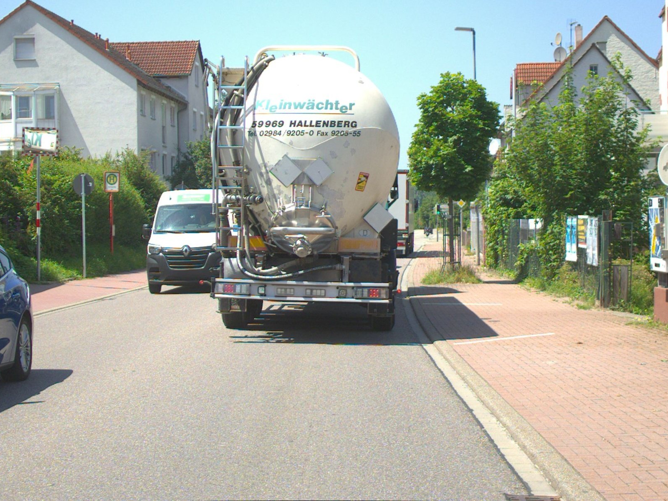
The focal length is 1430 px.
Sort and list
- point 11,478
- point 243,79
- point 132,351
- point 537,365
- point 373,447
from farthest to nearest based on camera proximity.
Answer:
point 243,79 → point 132,351 → point 537,365 → point 373,447 → point 11,478

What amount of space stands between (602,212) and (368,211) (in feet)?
41.2

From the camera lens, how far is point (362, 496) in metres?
8.24

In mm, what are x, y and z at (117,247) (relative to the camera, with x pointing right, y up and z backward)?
(-6556, 87, -43121)

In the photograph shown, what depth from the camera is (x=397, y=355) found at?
17361 millimetres

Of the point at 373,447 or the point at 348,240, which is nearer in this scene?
the point at 373,447

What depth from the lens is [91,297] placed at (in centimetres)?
3108

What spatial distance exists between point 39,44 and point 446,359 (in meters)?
56.7

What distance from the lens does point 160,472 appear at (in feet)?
29.1

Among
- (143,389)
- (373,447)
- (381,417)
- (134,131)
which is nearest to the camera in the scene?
(373,447)

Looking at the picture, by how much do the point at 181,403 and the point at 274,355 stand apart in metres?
4.82

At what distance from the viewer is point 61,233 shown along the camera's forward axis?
125 feet

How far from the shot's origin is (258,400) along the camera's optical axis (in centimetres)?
1275

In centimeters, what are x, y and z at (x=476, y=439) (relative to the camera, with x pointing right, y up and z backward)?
(103, -135, -1036)

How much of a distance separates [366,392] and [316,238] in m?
4.90

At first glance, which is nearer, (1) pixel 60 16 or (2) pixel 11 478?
(2) pixel 11 478

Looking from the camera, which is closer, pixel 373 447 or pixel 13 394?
pixel 373 447

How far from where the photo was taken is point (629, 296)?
81.3ft

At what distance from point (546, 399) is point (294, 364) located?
407 centimetres

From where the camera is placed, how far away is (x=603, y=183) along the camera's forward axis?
98.9 feet

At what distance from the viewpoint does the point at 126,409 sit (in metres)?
11.8

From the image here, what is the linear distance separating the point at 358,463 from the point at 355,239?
9527mm

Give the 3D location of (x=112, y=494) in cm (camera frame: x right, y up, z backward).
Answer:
(-128, -139, -823)
